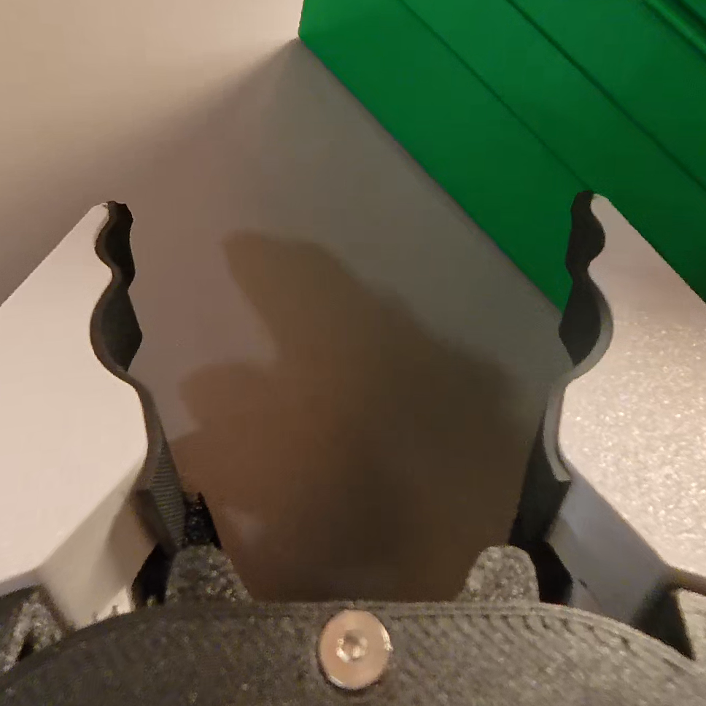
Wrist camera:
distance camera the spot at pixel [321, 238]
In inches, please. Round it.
7 in.
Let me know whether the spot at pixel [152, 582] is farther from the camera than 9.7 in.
No.
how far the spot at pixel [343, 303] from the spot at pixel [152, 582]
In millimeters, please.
89 mm.
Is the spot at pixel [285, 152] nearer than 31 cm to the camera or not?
Yes.
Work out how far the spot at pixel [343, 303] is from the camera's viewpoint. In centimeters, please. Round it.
18 cm.
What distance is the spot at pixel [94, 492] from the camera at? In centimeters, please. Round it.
7 cm.
